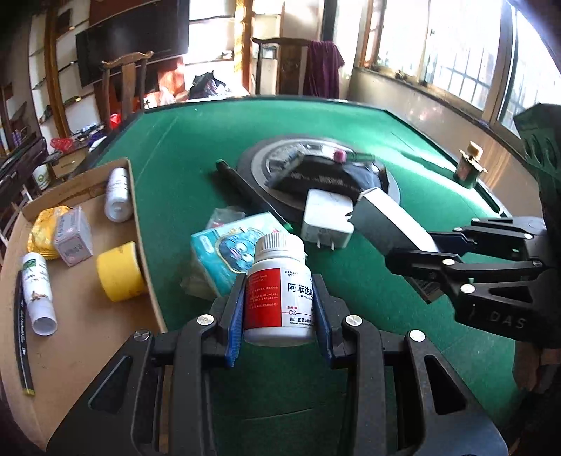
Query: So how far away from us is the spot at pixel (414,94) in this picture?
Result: 110.4 cm
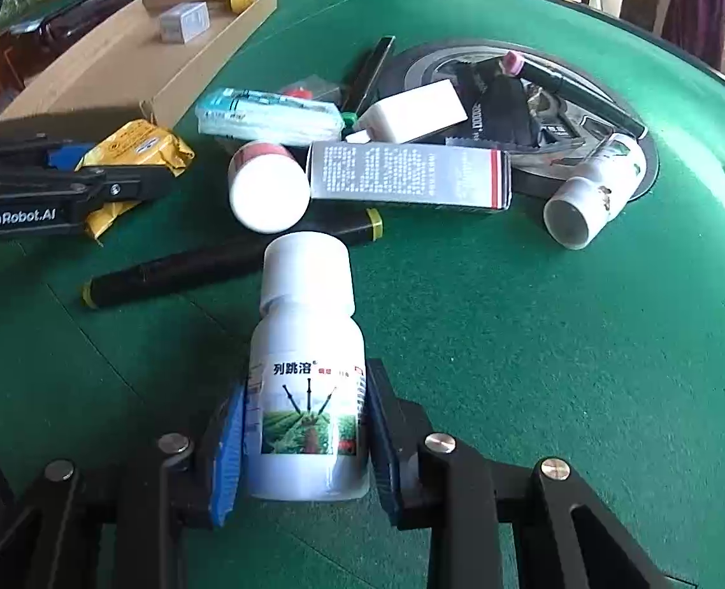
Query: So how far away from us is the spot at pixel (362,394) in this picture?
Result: 10.4 cm
